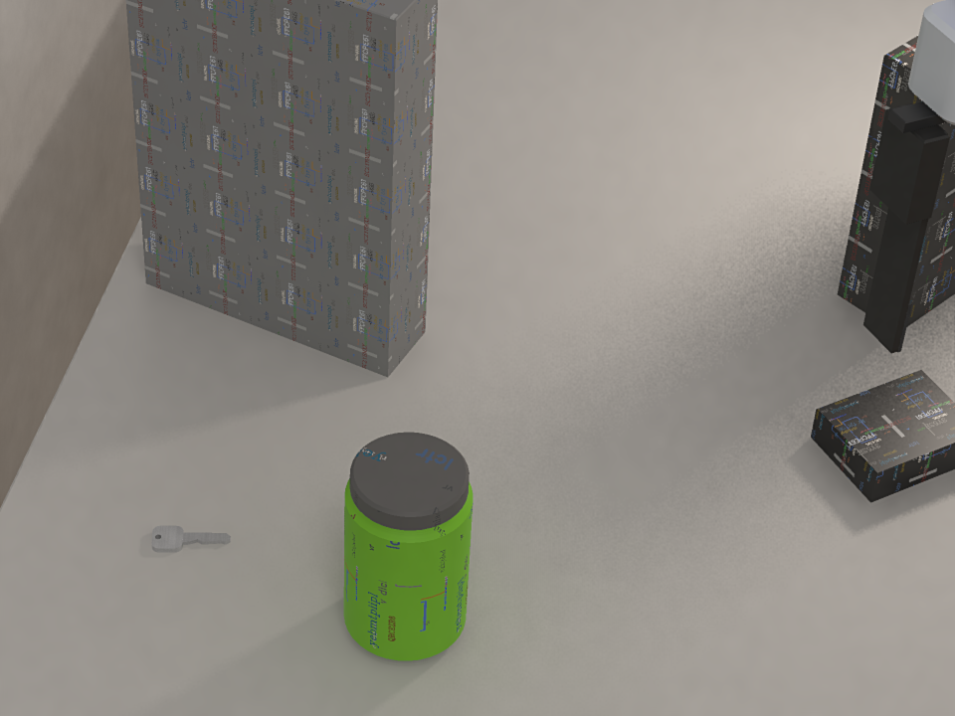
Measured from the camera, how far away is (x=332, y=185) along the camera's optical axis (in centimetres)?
148.2

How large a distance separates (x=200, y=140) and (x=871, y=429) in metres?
0.479

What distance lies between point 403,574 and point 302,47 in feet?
1.102

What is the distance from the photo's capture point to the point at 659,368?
1.588 meters

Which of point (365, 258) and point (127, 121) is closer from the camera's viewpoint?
point (365, 258)

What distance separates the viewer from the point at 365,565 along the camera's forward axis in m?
1.334

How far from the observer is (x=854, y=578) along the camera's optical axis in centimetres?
145.1

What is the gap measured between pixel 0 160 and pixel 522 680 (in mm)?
644

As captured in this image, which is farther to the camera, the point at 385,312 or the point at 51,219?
the point at 51,219

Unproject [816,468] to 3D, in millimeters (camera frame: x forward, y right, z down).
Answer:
(1522, 223, 73)

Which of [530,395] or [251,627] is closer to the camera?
[251,627]

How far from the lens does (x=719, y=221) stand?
1.710 metres

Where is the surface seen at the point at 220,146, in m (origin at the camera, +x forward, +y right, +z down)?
(1.509, -0.168, -0.138)

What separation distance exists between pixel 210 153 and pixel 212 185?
0.026m

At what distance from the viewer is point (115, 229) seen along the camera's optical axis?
210.4 cm

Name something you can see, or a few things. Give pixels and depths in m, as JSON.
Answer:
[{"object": "box", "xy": [889, 435], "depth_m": 1.509}]

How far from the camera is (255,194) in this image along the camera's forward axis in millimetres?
1521

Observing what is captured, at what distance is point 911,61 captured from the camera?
1508 millimetres
